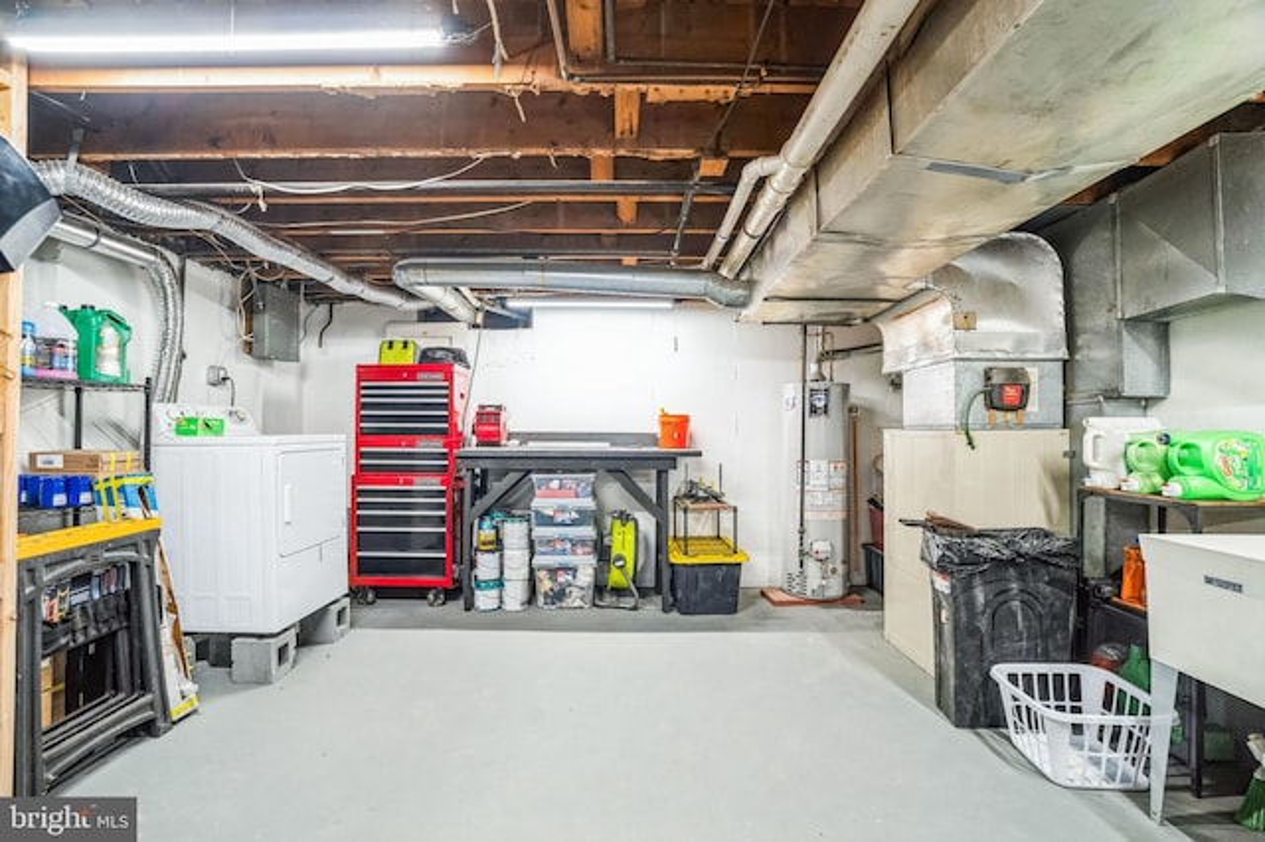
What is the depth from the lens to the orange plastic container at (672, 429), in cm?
474.6
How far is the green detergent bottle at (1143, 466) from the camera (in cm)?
235.2
